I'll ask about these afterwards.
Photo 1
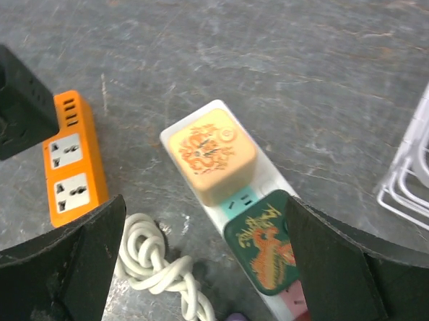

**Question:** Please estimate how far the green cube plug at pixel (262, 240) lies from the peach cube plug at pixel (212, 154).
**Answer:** 73 mm

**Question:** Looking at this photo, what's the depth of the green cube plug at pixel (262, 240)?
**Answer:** 190 mm

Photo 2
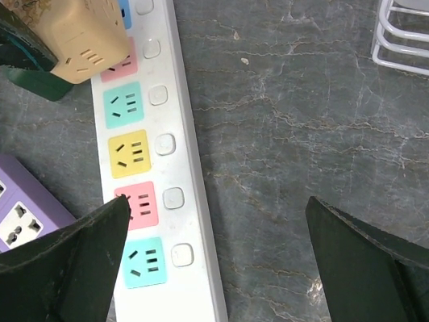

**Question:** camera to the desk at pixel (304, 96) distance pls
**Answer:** 255 mm

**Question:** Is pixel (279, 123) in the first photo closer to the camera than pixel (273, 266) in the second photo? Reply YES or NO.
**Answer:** NO

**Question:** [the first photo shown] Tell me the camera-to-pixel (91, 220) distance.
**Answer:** 109 mm

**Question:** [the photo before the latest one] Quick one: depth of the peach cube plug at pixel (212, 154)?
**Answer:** 217 mm

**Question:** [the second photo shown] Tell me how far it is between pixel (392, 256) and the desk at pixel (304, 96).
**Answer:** 196 mm

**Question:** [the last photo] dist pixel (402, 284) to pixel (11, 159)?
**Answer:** 325 mm

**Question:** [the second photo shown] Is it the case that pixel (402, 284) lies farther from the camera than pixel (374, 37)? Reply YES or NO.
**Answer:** NO

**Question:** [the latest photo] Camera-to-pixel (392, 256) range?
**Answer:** 77 mm

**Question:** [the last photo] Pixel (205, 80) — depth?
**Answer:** 279 mm

